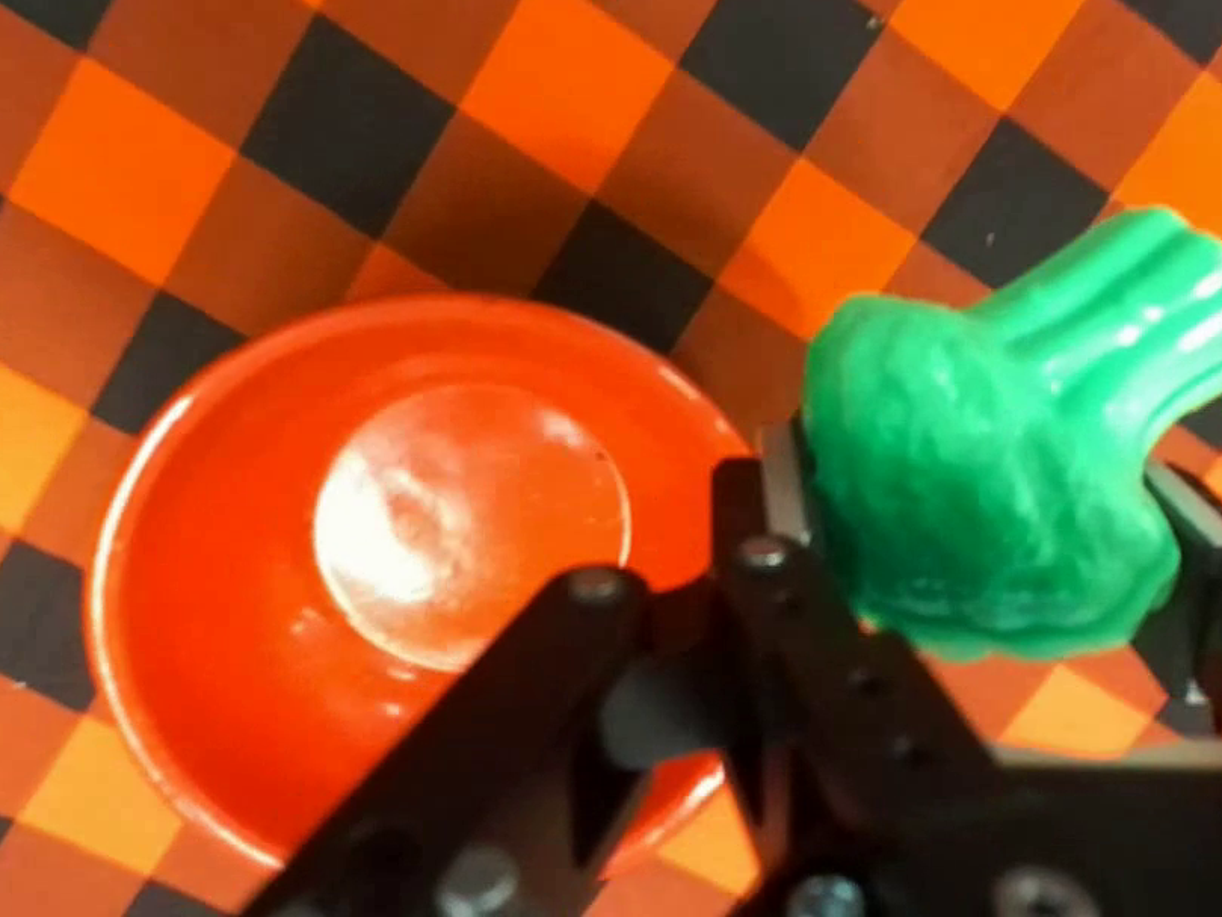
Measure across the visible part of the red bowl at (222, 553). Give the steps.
Physical size ≈ 15.1 cm
Opposite edges: (111, 705), (637, 344)
Apparent size = sqrt((637 - 111)^2 + (705 - 344)^2) = 638 px
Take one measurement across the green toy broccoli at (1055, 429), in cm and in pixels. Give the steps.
Physical size ≈ 5.1 cm
Opposite edges: (1010, 283), (1122, 645)
Apparent size = sqrt((1122 - 1010)^2 + (645 - 283)^2) = 379 px
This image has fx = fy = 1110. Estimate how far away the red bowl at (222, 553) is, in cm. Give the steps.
Depth = focal length * physical size / apparent size = 1110 * 15.1 / 638 = 26.3 cm
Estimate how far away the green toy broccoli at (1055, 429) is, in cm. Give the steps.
Depth = focal length * physical size / apparent size = 1110 * 5.1 / 379 = 14.9 cm
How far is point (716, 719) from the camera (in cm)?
11.9
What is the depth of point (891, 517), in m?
0.143
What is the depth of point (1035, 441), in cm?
14.1
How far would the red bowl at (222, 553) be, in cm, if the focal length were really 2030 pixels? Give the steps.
Depth = focal length * physical size / apparent size = 2030 * 15.1 / 638 = 48.0 cm
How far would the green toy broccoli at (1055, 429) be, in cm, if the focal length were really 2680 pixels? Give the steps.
Depth = focal length * physical size / apparent size = 2680 * 5.1 / 379 = 36.1 cm
